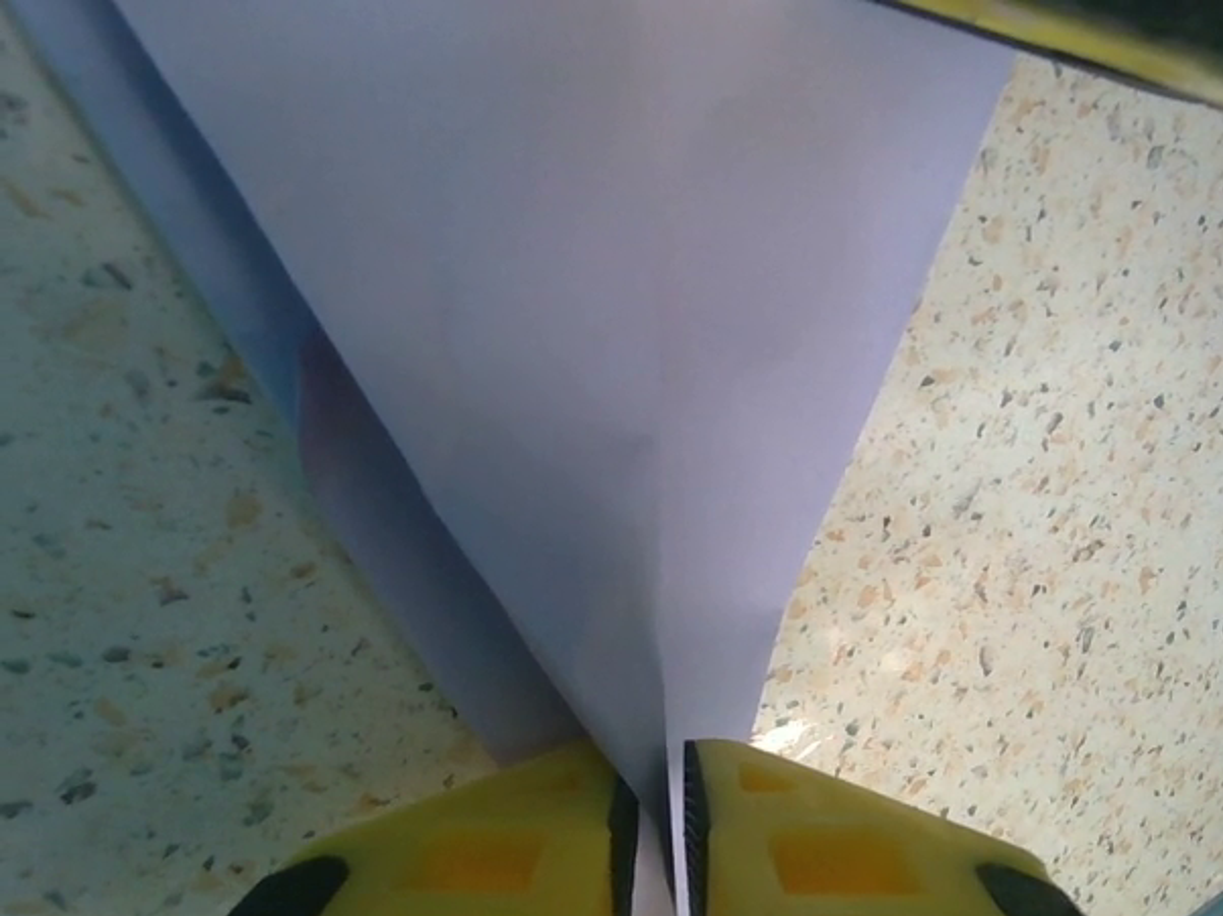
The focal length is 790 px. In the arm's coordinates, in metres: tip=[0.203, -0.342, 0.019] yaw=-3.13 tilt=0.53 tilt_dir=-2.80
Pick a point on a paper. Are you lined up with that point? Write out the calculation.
Paper: at (606, 244)
Spot straight below the gripper: (660, 776)
Gap right in the picture: about -0.002 m
Gap up in the picture: about 0.060 m
Picture right, in the arm's axes = (cos(yaw), sin(yaw)) = (cos(-3.13), sin(-3.13)) = (-1.000, -0.012)
Picture up, in the arm's axes = (-sin(yaw), cos(yaw)) = (0.012, -1.000)
Move = gap right * picture right + gap up * picture up = -0.002 * (-1.000, -0.012) + 0.060 * (0.012, -1.000) = (0.003, -0.060) m
Goal = tip + move = (0.203, -0.342) + (0.003, -0.060) = (0.206, -0.402) m
Length of the move = sqrt(0.003^2 + (-0.060)^2) = 0.060 m
Lined up (within 0.02 m)? 0.060 >= 0.02, so no
